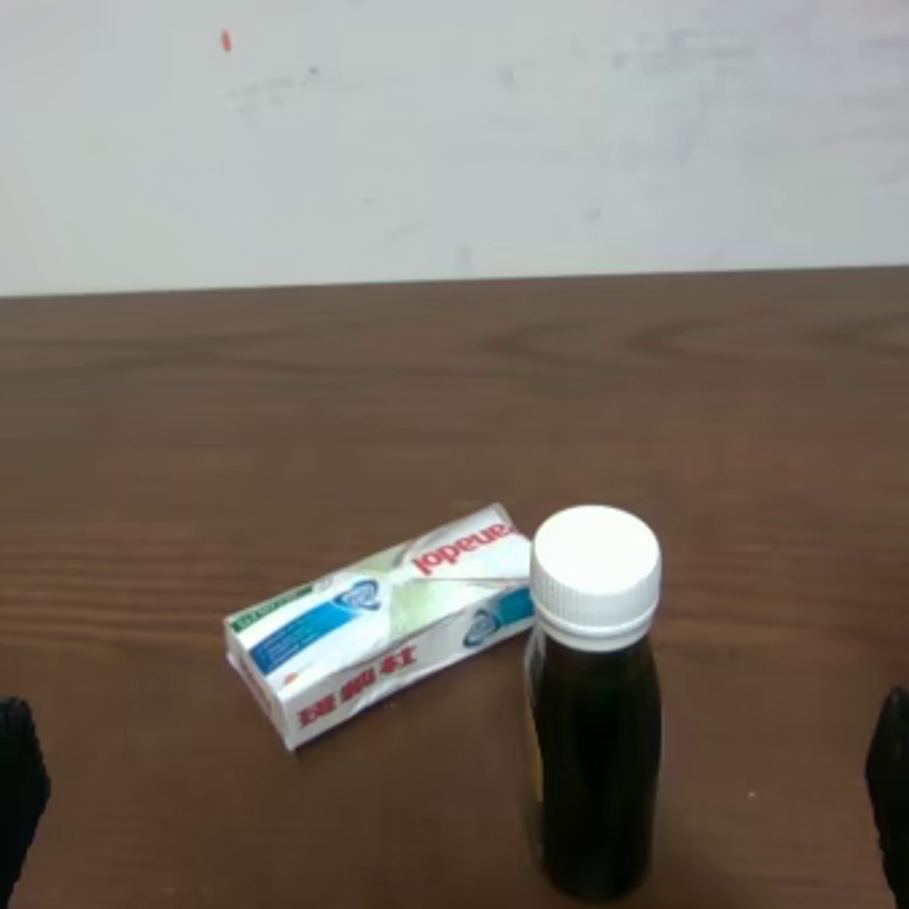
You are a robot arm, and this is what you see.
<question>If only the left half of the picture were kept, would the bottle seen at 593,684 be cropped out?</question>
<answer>yes</answer>
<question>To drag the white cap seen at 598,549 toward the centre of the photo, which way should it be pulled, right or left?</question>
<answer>left</answer>
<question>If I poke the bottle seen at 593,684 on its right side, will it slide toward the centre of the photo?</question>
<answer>yes</answer>
